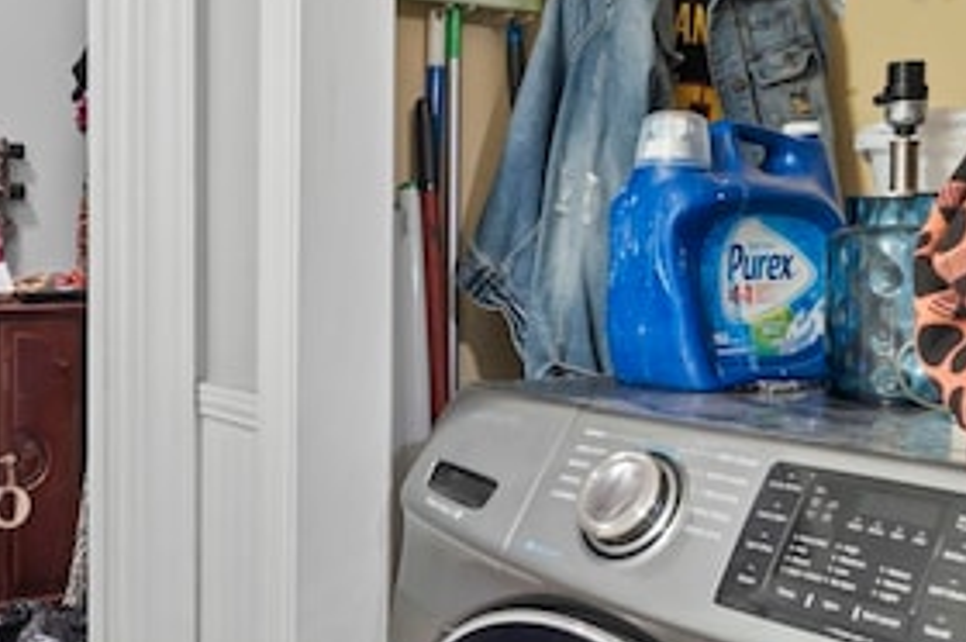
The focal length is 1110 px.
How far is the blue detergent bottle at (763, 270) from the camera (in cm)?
101.2
